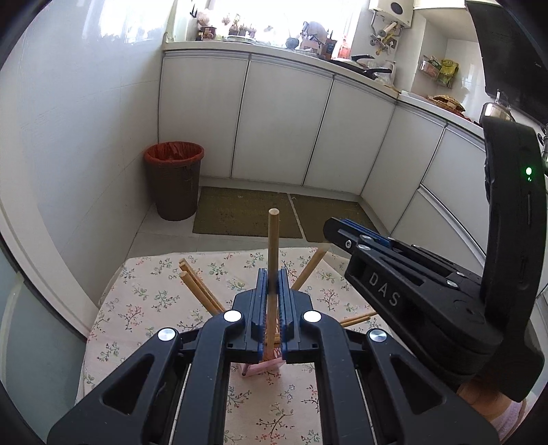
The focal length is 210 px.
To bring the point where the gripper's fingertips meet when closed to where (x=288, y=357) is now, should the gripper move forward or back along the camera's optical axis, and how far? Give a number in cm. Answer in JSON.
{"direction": "back", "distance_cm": 6.5}

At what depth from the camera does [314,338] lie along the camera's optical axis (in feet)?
0.229

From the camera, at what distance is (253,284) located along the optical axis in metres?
0.409

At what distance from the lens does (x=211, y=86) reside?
76.5 cm

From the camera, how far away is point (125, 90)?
45.5 centimetres

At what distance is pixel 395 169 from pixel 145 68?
4.053 ft

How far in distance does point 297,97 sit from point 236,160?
1.440 ft

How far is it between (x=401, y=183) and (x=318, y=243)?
52.6 centimetres

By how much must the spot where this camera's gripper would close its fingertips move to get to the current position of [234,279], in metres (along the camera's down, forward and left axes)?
(0.077, 0.279, 0.079)

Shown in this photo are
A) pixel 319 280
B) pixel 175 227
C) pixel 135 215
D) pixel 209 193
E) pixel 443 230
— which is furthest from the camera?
pixel 209 193

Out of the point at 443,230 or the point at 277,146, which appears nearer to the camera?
the point at 443,230

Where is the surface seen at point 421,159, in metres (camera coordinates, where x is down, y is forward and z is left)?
(-0.297, 0.767, -0.677)

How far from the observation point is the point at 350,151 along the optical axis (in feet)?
3.486

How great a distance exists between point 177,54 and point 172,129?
37.7cm

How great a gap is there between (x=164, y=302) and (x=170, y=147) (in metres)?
0.763

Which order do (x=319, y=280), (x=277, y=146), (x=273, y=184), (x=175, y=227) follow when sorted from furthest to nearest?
(x=273, y=184) → (x=277, y=146) → (x=175, y=227) → (x=319, y=280)

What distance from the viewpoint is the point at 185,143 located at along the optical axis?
86.7 cm

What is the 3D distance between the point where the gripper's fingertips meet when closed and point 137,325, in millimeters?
324

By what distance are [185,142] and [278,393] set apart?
984 mm

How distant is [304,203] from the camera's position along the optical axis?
3.927 feet

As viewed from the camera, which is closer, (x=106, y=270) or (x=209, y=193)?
(x=106, y=270)

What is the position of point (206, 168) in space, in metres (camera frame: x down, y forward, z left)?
(-0.287, 1.034, 0.348)

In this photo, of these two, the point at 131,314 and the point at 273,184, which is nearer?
the point at 131,314

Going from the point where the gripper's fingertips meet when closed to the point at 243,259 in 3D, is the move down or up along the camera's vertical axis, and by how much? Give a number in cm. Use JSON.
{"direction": "down", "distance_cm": 4.2}

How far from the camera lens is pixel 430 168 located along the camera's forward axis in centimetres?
71.8

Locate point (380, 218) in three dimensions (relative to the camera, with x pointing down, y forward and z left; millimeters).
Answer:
(-31, 1068, -592)

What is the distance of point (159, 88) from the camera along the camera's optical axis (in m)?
0.715
